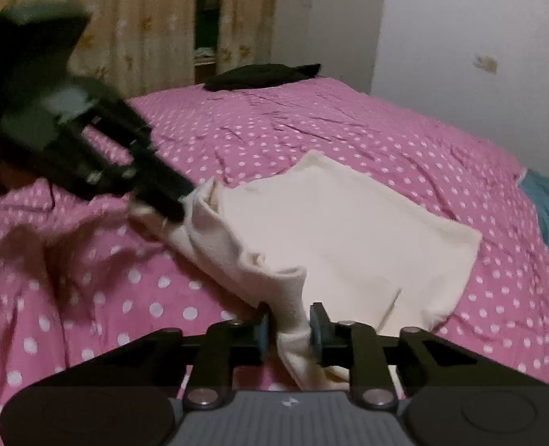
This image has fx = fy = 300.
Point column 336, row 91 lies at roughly 45.4 inches from the camera.
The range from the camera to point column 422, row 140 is 17.6 inches.
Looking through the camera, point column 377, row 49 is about 78.9 inches away.
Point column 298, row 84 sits 46.6 inches from the camera.
